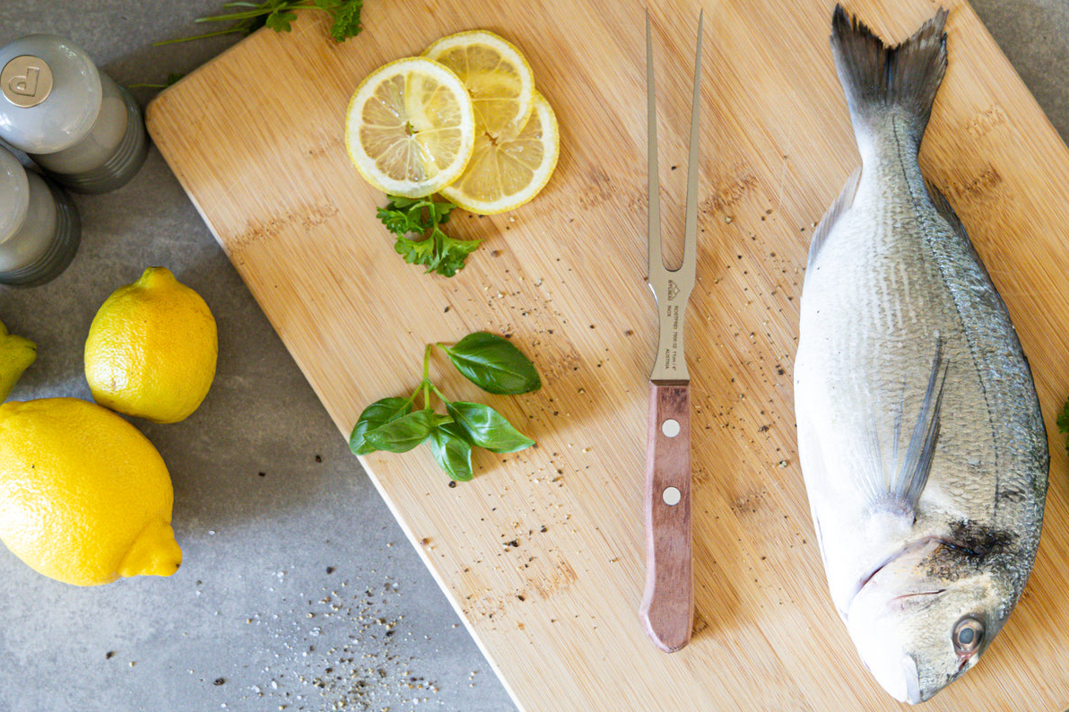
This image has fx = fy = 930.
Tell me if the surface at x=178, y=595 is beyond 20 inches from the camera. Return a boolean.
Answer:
False
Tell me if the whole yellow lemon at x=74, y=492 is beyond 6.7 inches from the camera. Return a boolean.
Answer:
True
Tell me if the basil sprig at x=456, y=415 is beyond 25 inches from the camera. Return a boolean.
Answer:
False
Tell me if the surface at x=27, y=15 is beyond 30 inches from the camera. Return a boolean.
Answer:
False
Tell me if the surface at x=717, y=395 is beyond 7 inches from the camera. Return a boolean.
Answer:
True
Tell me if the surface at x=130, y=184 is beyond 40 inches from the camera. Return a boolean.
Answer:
False
